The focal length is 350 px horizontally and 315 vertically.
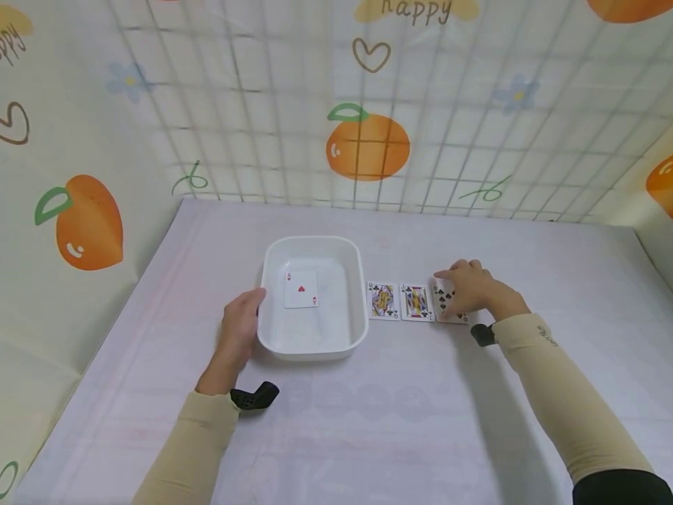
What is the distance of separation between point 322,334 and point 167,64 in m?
0.532

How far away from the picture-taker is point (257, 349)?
22.00 inches

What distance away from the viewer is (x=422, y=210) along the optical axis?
0.783 metres

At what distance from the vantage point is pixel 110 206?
59.2cm

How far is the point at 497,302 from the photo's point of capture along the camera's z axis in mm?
467

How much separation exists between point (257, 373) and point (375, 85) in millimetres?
529

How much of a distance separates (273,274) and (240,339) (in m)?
0.187

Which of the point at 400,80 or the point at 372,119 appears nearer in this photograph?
the point at 400,80

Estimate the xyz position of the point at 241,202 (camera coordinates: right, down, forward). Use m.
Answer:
(-0.217, -0.128, 0.813)

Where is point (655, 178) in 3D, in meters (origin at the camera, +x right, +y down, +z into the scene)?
(0.617, -0.158, 0.643)

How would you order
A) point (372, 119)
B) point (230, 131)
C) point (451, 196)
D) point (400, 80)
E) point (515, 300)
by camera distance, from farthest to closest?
point (451, 196) > point (230, 131) > point (372, 119) > point (400, 80) > point (515, 300)

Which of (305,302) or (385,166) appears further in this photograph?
(385,166)

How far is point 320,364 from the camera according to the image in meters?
0.545

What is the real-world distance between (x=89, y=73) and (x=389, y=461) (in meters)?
0.728

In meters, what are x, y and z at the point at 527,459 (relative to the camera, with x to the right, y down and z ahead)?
(0.249, 0.299, 0.440)

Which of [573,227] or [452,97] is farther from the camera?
[573,227]

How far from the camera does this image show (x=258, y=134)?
0.657 metres

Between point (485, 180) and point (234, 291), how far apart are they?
54.5 centimetres

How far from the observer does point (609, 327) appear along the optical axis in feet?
1.890

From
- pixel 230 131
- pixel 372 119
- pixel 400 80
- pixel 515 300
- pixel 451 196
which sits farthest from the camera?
pixel 451 196

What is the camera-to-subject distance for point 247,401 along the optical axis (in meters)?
0.448

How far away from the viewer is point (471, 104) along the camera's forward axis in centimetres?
55.7

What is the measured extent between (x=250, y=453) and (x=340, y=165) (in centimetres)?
54.3
